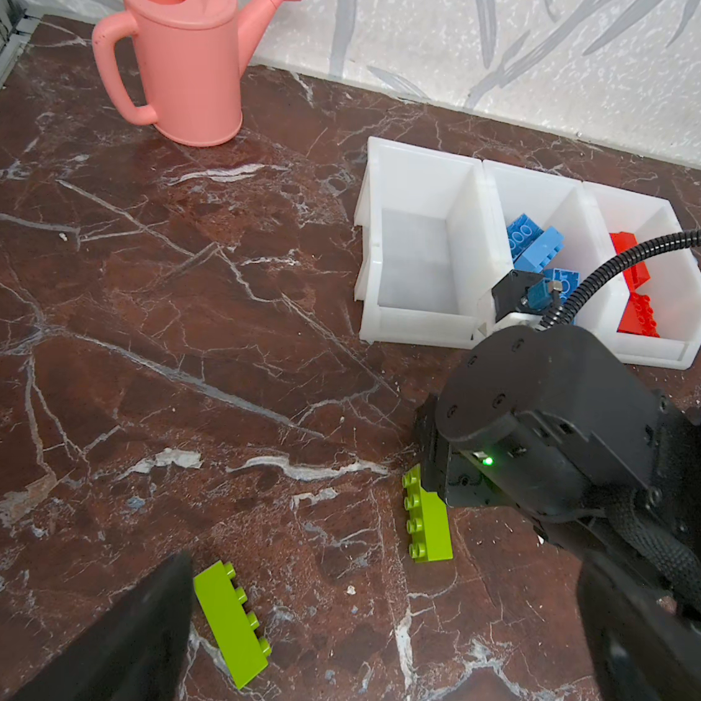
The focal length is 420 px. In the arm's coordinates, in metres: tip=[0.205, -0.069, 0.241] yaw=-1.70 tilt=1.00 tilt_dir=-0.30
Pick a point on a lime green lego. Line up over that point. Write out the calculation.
Lime green lego: pixel (244, 649)
Going straight down, the gripper lands at: (295, 591)
Gap right in the image ≈ -0.031 m
Gap up in the image ≈ -0.028 m
Image right, in the arm's axes = (cos(yaw), sin(yaw)) = (cos(-1.70), sin(-1.70)) = (-0.129, -0.992)
Image up, in the arm's axes = (-sin(yaw), cos(yaw)) = (0.992, -0.129)
Move = gap right × image right + gap up × image up = -0.031 × (-0.129, -0.992) + (-0.028) × (0.992, -0.129) = (-0.024, 0.034) m
Goal = tip + move = (0.205, -0.069) + (-0.024, 0.034) = (0.181, -0.035) m
Distance to move = √((-0.024)² + 0.034²) = 0.042 m
Lined up before moving (within 0.02 m)? 0.042 ≥ 0.02, so no
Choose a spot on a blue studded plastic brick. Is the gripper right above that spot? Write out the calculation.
Blue studded plastic brick: pixel (525, 232)
Going straight down, the gripper lands at: (295, 591)
Gap right in the image ≈ 0.210 m
Gap up in the image ≈ 0.314 m
Image right, in the arm's axes = (cos(yaw), sin(yaw)) = (cos(-1.70), sin(-1.70)) = (-0.129, -0.992)
Image up, in the arm's axes = (-sin(yaw), cos(yaw)) = (0.992, -0.129)
Move = gap right × image right + gap up × image up = 0.210 × (-0.129, -0.992) + 0.314 × (0.992, -0.129) = (0.284, -0.249) m
Goal = tip + move = (0.205, -0.069) + (0.284, -0.249) = (0.489, -0.318) m
Distance to move = √(0.284² + (-0.249)²) = 0.378 m
Lined up (within 0.02 m)? 0.378 ≥ 0.02, so no
